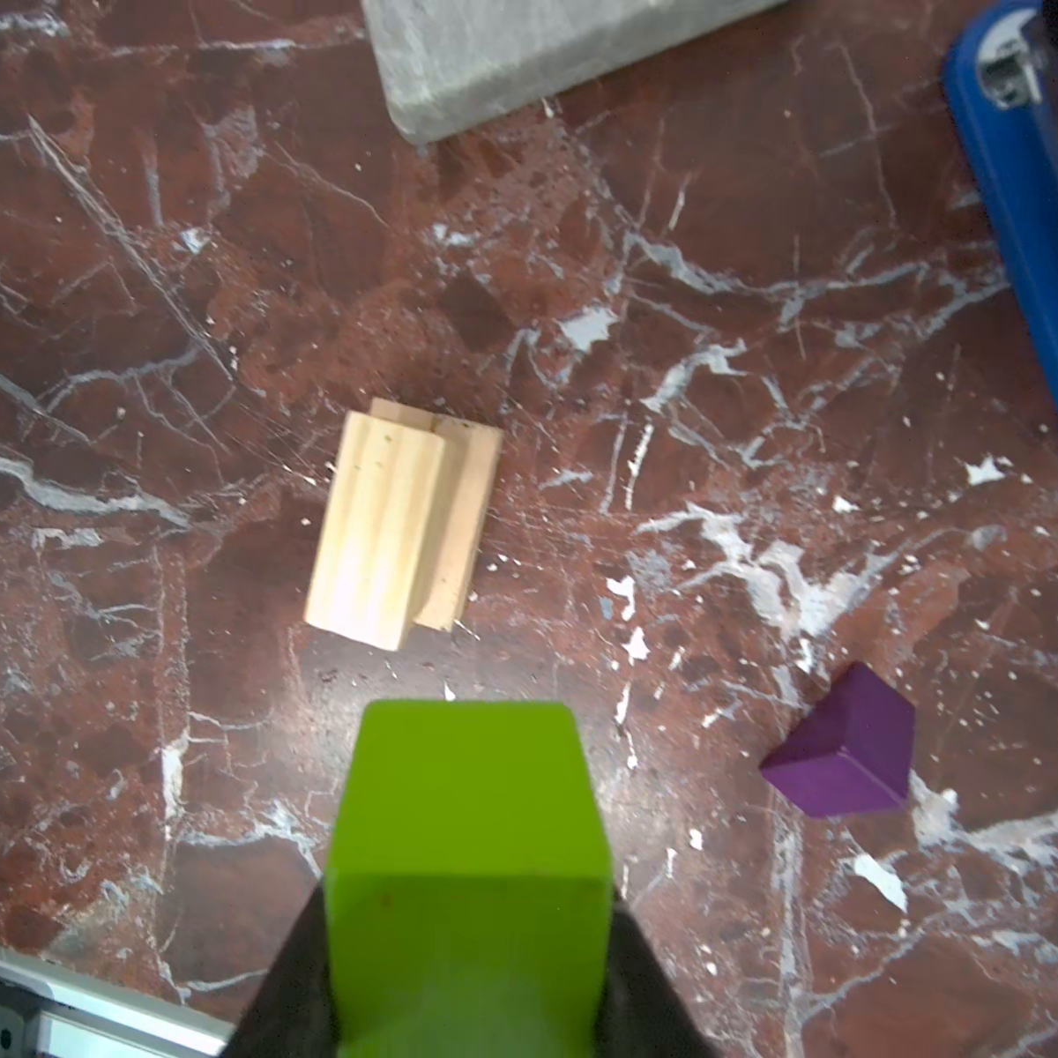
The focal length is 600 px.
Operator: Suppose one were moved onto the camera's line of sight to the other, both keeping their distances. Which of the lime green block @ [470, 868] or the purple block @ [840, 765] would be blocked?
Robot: The purple block.
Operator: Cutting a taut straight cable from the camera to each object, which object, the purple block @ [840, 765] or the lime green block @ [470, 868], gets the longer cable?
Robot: The purple block.
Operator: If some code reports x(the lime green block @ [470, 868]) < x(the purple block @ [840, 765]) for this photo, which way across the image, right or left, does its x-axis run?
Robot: Right.
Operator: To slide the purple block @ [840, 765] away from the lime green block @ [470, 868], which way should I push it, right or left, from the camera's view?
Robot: Right.
